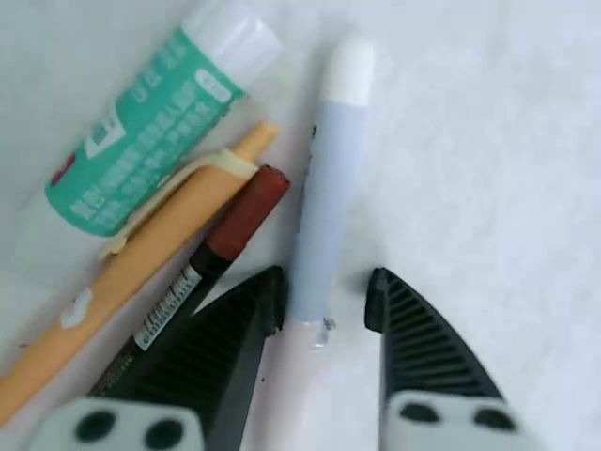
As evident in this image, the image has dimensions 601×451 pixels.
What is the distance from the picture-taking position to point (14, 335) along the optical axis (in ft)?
0.444

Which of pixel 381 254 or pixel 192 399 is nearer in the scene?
pixel 192 399

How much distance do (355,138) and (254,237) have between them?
42mm

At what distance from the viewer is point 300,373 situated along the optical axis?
134 mm

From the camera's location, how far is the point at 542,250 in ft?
0.423

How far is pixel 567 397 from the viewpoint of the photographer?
146 millimetres

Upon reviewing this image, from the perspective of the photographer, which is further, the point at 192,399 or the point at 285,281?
the point at 285,281

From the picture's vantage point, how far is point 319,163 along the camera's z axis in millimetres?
112

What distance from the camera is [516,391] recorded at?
0.475 feet

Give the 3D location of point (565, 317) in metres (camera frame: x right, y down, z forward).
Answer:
(0.082, 0.029, 0.136)

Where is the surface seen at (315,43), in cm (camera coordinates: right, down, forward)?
(0.1, -4.7, 11.0)

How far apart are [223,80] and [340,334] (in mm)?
87

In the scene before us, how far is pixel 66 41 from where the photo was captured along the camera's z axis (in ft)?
0.358

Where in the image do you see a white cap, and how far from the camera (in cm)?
(349, 73), 10.5 cm

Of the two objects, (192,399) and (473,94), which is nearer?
(192,399)

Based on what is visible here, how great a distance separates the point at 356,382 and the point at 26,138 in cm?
12.5

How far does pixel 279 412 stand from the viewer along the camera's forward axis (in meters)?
0.139

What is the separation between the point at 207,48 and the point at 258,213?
0.138ft
